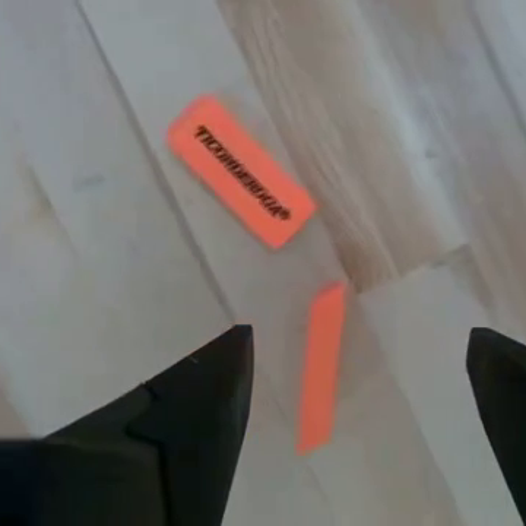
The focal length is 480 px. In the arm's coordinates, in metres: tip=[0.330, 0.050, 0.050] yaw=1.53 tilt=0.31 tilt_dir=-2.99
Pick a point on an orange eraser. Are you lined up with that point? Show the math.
Orange eraser: at (221, 152)
Going straight down, the gripper lands at: (356, 306)
Error right in the picture ~ -0.045 m
Error up in the picture ~ 0.053 m
Picture right, in the arm's axes = (cos(yaw), sin(yaw)) = (cos(1.53), sin(1.53)) = (0.041, 0.999)
Picture up, in the arm's axes = (-sin(yaw), cos(yaw)) = (-0.999, 0.041)
Move = error right * picture right + error up * picture up = -0.045 * (0.041, 0.999) + 0.053 * (-0.999, 0.041) = (-0.055, -0.043) m
New position = tip + move = (0.330, 0.050) + (-0.055, -0.043) = (0.275, 0.007) m
Distance to move = sqrt((-0.055)**2 + (-0.043)**2) = 0.070 m
Lined up (within 0.02 m)? 0.070 >= 0.02, so no
